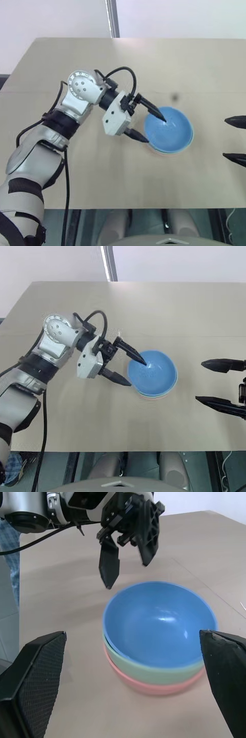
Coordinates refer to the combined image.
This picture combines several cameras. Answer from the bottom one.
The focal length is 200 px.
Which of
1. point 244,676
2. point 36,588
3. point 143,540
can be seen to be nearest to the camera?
point 244,676

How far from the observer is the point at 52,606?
0.40 metres

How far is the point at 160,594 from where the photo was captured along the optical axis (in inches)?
11.20

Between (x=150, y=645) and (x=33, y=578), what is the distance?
334 mm

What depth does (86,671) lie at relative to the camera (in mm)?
291

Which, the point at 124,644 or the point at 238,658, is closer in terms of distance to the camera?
the point at 238,658

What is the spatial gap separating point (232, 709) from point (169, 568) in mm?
463

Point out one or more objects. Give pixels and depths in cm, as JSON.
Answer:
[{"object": "green bowl", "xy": [158, 676], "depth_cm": 20.2}, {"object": "pink bowl", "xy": [159, 688], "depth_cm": 22.2}]

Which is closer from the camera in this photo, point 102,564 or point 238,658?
point 238,658

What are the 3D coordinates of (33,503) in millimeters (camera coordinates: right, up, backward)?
(-135, 167, -296)

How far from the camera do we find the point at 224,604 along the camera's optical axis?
0.41m

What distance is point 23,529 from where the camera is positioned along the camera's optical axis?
1.063 feet

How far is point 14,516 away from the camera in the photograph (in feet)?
0.98

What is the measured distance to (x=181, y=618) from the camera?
0.29 meters

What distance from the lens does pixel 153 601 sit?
0.29 m

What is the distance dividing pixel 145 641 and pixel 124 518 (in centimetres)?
16.3

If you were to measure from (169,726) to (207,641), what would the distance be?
188 mm

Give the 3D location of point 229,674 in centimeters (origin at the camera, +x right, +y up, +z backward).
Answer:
(3.9, -2.2, -7.5)
